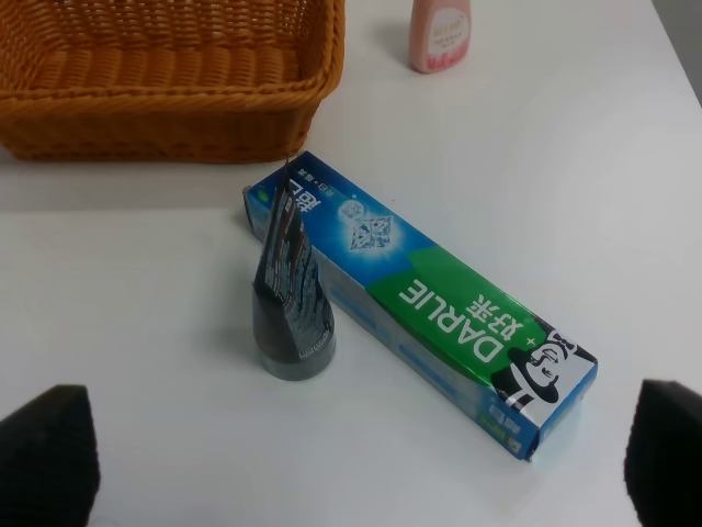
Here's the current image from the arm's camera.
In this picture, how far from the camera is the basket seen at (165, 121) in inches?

Roughly 17.7 inches.

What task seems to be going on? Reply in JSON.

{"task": "picking up items on a table, perhaps to put them in the basket"}

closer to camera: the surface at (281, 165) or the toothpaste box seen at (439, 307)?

The toothpaste box seen at (439, 307).

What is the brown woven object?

a basket

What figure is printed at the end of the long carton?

a man in a top hat

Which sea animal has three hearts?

An octopus has three hearts.

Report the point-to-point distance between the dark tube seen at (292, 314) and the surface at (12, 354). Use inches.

Roughly 7.9 inches.

